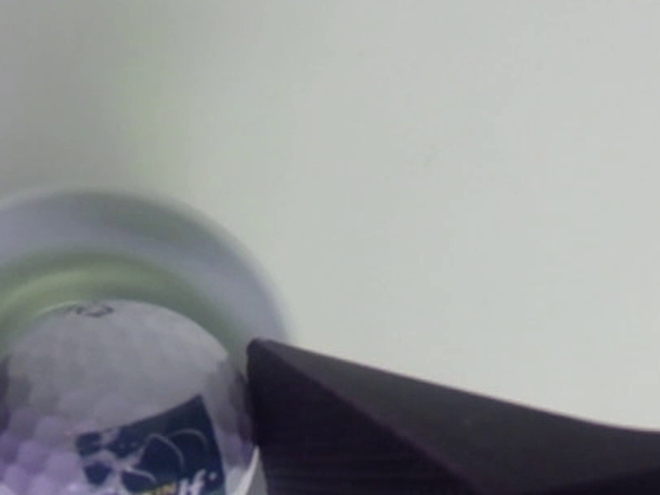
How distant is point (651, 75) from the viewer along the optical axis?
316mm

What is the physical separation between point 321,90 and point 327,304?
7.5cm

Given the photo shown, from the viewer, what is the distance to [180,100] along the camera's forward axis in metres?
0.244

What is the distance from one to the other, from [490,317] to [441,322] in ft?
0.067

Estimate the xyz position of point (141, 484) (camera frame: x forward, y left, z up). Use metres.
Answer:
(0.113, 0.028, -0.038)

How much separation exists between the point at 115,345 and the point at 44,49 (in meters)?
0.151

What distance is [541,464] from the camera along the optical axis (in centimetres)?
7.3

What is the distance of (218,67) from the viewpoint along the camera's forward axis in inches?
9.84

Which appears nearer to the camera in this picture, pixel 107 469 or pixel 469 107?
pixel 107 469

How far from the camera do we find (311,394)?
0.354 feet

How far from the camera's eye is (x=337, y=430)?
0.099 m

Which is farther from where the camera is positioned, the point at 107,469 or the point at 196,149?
the point at 196,149

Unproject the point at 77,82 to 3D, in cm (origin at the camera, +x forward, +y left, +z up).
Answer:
(23.3, 8.3, 5.5)

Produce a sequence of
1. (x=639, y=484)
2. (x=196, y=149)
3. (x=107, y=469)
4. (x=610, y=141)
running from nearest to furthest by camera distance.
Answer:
(x=639, y=484), (x=107, y=469), (x=196, y=149), (x=610, y=141)

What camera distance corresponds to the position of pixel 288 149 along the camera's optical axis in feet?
0.829

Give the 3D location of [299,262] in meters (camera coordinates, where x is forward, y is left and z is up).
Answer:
(0.247, 0.010, -0.005)

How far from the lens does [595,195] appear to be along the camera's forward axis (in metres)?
0.292

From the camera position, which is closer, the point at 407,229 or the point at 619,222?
the point at 407,229

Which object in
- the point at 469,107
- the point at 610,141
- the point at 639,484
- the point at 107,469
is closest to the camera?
the point at 639,484

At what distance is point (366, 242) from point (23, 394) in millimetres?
156

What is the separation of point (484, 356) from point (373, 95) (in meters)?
0.101

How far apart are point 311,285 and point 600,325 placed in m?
0.122

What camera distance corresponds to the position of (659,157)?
1.011 feet
